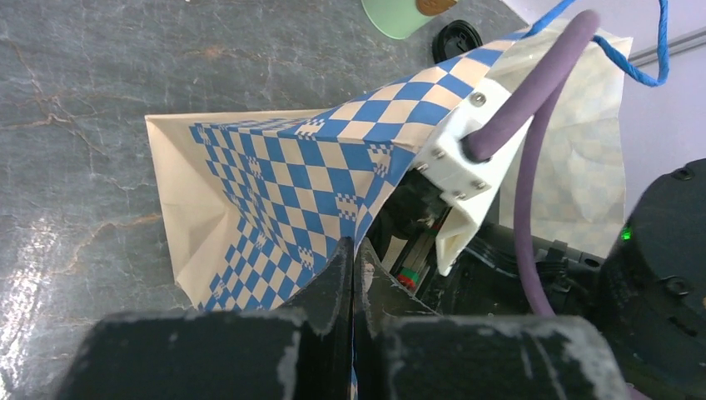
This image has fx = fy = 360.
excess range of pixel (159, 112) relative to pixel (680, 362): 23 cm
depth at pixel (661, 353): 11 cm
pixel (63, 137) distance to camera: 29 cm
